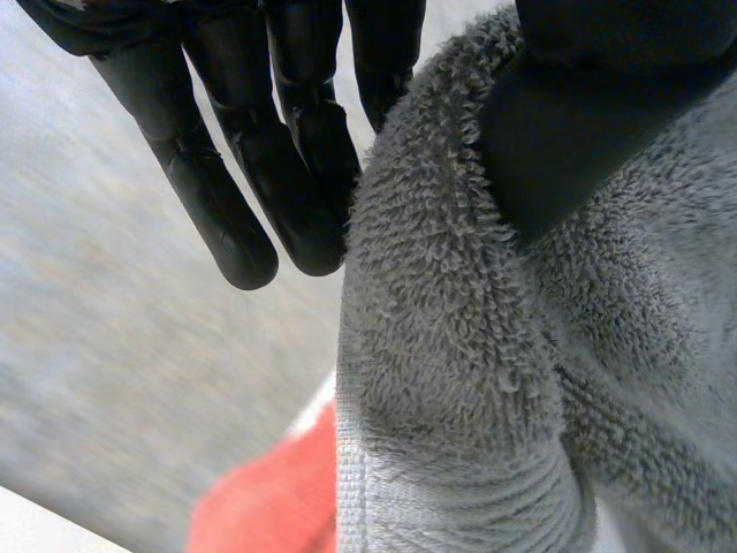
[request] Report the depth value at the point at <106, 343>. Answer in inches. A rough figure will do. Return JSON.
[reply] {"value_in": 26}
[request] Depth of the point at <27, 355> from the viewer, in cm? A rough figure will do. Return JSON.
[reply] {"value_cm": 62}
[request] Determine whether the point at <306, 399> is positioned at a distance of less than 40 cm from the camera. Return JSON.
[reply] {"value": false}
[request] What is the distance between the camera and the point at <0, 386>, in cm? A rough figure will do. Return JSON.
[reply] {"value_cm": 61}
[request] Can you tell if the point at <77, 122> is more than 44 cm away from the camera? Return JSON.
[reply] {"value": true}
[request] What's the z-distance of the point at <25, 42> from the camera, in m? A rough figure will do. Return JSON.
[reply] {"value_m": 0.60}
